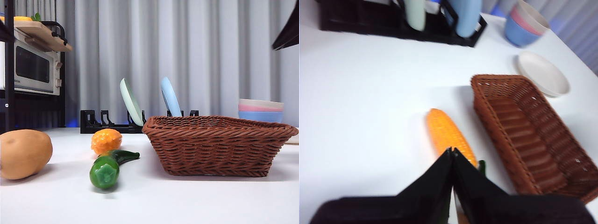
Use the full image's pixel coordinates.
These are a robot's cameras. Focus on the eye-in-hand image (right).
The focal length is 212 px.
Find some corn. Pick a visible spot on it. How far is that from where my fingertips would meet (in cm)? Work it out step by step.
Where the fingertips would meet: pixel (452, 154), depth: about 13.3 cm
Corn: pixel (449, 136), depth: about 33.4 cm
Ahead = object depth - fingertip depth = 33.4 - 13.3 = 20.1 cm
Right of the fingertips: about -0.4 cm
Down from the fingertips: about 1.1 cm
Straight-line distance = sqrt(ahead^2 + right^2 + down^2) = sqrt(20.1^2 + (-0.4)^2 + 1.1^2) = 20.1 cm
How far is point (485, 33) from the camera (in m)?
0.737
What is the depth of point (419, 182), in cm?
8.8
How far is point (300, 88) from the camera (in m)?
0.335
